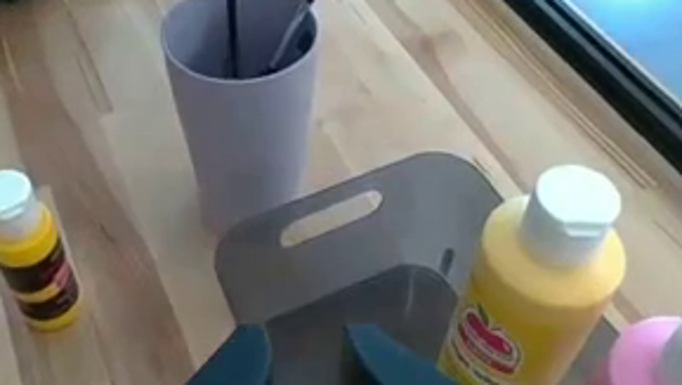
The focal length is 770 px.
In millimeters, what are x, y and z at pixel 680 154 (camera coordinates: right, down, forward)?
(203, -22, 494)

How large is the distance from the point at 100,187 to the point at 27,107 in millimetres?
94

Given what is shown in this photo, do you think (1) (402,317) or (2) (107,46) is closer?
(1) (402,317)

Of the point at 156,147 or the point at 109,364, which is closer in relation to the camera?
the point at 109,364

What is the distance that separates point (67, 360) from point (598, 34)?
410mm

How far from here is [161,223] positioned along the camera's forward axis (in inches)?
17.55

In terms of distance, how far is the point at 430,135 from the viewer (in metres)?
0.505

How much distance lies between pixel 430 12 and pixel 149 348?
1.094 feet

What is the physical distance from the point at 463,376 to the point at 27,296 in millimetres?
214

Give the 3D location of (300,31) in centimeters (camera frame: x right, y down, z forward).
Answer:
(-2.1, -7.8, 37.5)

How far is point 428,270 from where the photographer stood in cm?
43.1

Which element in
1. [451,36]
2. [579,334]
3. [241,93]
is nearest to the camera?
[579,334]

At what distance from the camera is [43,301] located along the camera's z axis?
1.221ft

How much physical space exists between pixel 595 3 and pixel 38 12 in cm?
174.3

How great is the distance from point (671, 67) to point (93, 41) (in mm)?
1657

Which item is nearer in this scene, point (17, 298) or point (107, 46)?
point (17, 298)

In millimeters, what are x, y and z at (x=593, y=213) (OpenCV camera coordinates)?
(78, 7, 252)

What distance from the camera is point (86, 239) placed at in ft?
1.425

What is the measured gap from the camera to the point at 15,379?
1.230ft

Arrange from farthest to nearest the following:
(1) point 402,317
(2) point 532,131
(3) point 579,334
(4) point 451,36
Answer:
(4) point 451,36 → (2) point 532,131 → (1) point 402,317 → (3) point 579,334

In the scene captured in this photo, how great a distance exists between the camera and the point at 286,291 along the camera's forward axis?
1.299 feet

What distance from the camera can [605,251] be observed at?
0.886 feet

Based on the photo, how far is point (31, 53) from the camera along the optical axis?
1.756 ft
